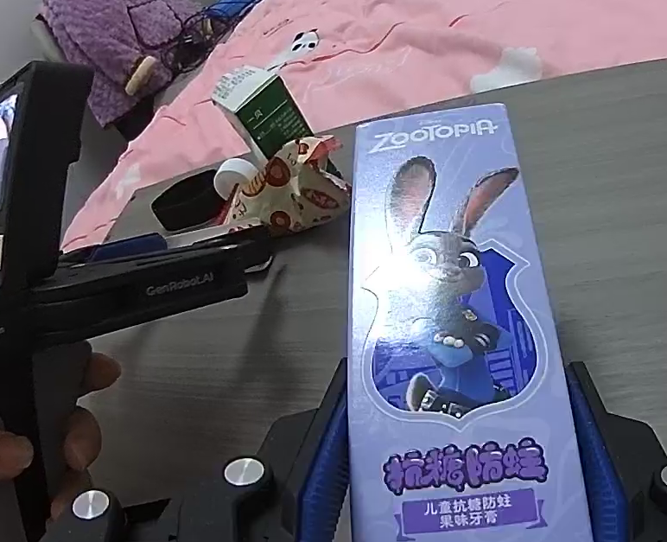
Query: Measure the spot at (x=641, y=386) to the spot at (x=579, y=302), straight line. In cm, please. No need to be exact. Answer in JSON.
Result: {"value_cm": 4}
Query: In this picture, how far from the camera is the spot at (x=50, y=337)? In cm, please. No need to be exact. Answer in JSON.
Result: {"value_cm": 16}
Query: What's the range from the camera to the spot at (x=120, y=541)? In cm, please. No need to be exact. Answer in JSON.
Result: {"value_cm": 7}
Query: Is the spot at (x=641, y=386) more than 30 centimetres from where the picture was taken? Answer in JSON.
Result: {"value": false}
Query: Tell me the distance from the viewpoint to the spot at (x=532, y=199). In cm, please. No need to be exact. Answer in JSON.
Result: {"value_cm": 22}
